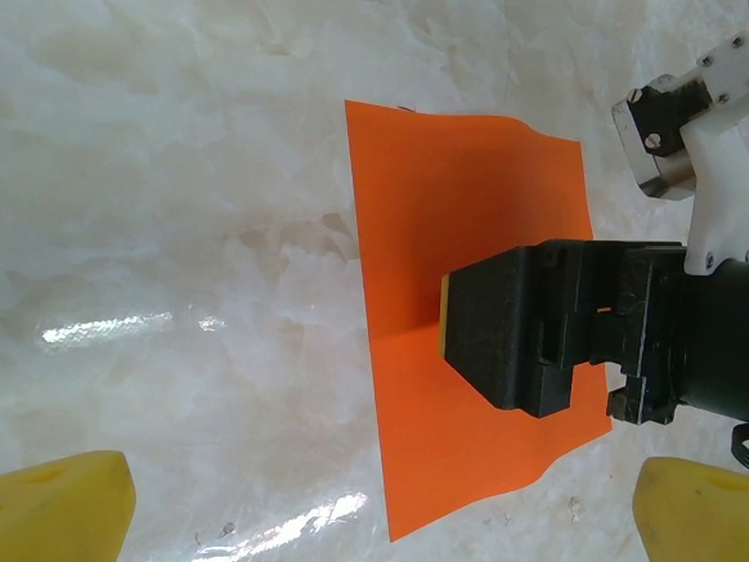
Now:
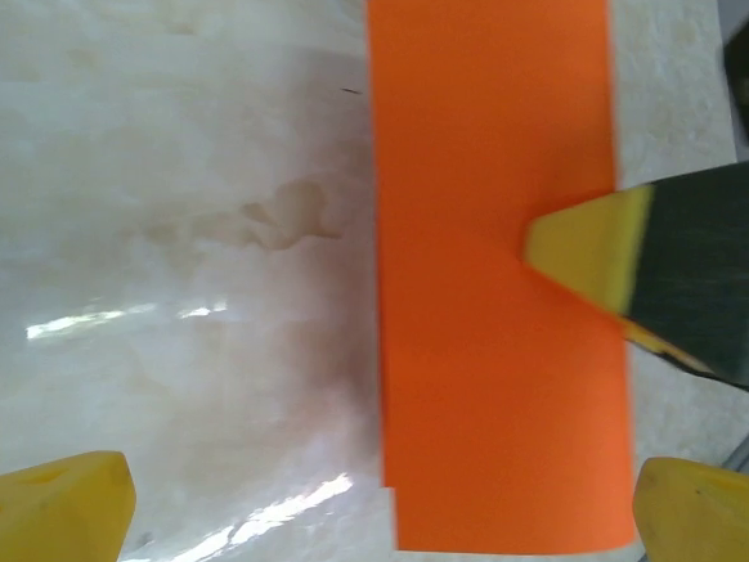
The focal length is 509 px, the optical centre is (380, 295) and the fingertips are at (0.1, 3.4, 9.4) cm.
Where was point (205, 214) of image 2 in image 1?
[290, 222]
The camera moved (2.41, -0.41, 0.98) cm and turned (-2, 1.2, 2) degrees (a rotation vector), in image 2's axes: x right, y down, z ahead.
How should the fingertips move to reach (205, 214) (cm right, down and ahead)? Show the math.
Same point in image 1: (290, 222)
Lens distortion: small
With the camera's turn undone = (290, 222) rotated by (2, -1.2, -2) degrees = (276, 207)
Disparity in x = 276 - 205 = 71 px
Pixels from centre = 276 - 380 = -104 px
Depth = (focal length × move right - pixels from centre × move ahead) / disparity = (509 × 2.41 - (-104) × 0.98) / 71 = (1226.69 - (-101.92)) / 71 = 1328.61 / 71 = 18.7 cm
Right of the camera = (x - centre x) × depth / focal length = (205 - 380) × 18.7 / 509 = -6.4 cm
Down from the camera = (y - centre y) × depth / focal length = (214 - 295) × 18.7 / 509 = -3.0 cm
Offset = (right, down, depth) - fingertips = (-6.4, -3.0, 18.7) - (0.1, 3.4, 9.4) = (-6.5, -6.4, 9.3) cm
Between the fingers? no
